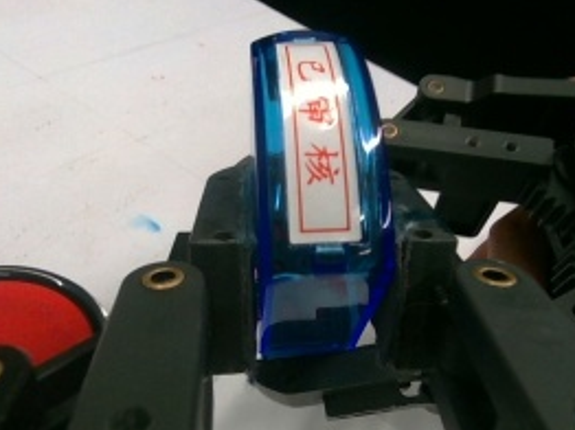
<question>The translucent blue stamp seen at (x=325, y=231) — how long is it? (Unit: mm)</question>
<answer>72</answer>
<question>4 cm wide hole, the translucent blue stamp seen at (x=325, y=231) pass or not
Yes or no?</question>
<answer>Yes</answer>
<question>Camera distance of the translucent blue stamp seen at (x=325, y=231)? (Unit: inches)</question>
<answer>3.5</answer>
